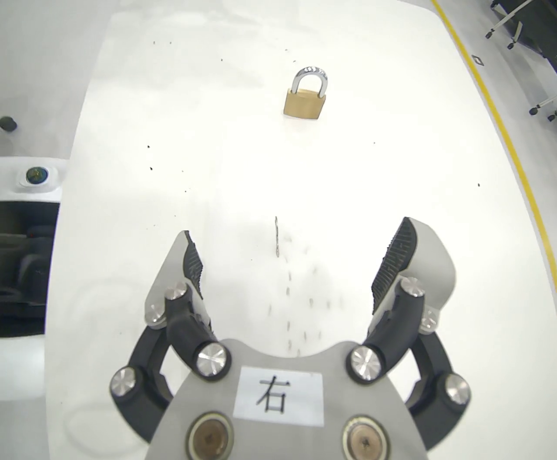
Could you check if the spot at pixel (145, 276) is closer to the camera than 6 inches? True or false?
false
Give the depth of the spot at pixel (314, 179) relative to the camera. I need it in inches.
roughly 9 inches
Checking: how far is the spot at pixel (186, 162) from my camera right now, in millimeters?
roughly 229 millimeters
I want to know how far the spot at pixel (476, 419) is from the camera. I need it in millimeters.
roughly 187 millimeters
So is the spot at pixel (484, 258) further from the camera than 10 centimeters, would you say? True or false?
true
